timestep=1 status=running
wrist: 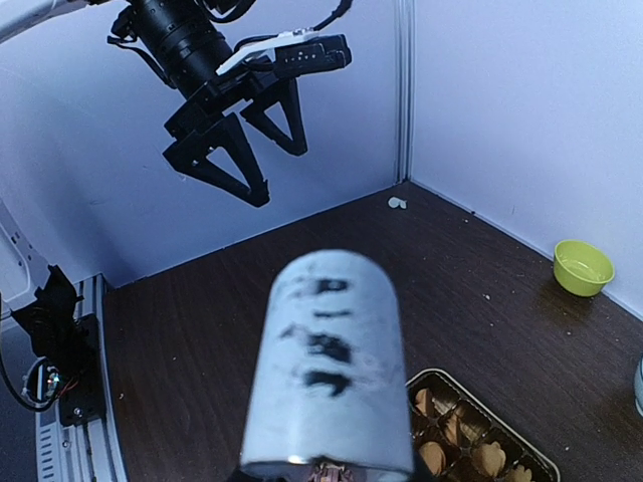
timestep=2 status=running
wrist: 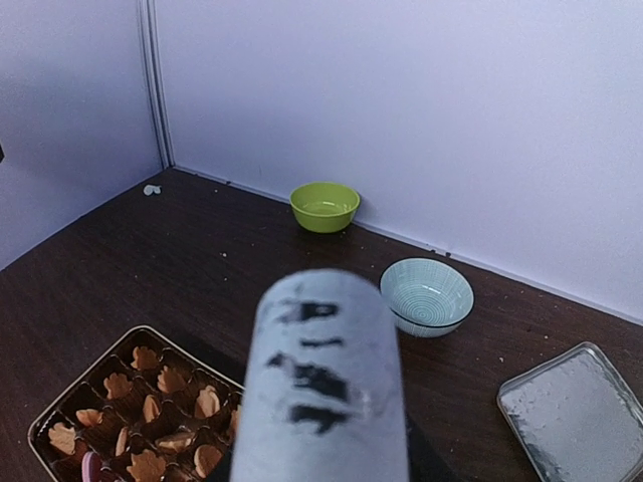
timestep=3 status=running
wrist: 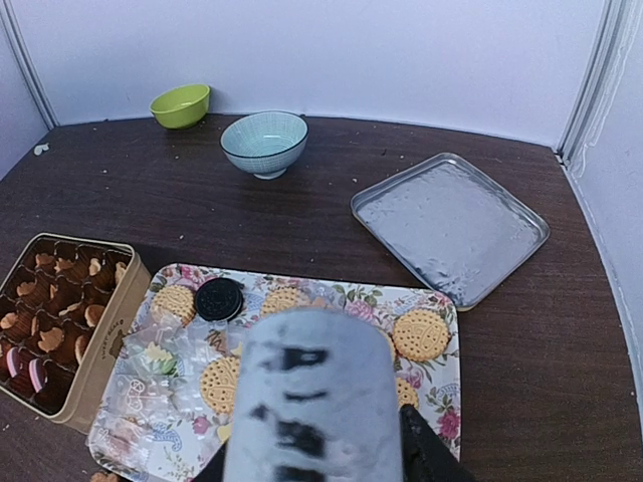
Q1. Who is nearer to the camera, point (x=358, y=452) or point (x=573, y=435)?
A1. point (x=358, y=452)

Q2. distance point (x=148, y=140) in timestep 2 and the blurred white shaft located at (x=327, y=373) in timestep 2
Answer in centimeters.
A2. 84 cm

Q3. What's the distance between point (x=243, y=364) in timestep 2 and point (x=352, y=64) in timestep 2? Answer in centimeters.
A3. 43 cm

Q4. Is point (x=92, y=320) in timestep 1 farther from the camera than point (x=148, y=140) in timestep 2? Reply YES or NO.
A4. NO

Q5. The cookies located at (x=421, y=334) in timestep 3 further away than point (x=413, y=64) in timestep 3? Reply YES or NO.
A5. NO

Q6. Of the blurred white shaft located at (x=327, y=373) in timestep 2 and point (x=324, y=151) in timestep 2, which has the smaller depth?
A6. the blurred white shaft located at (x=327, y=373) in timestep 2

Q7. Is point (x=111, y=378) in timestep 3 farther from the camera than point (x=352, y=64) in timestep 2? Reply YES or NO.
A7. NO

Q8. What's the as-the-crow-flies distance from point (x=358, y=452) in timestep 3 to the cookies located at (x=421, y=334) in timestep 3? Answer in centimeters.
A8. 23 cm

